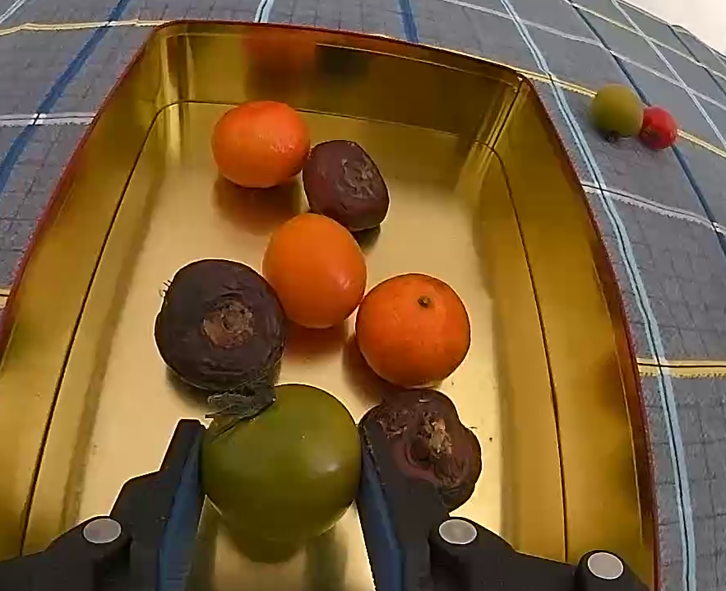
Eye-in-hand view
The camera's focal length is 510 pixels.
From the lens, point (33,332) is about 118 millimeters away.
The camera is separated from the smooth green fruit seen at (279,463) by 95 millimeters.
The gold-lined tin seen at (562,207) is at a depth of 186 millimeters.
Along the camera's viewing axis, point (423,249) is 209 millimeters out.
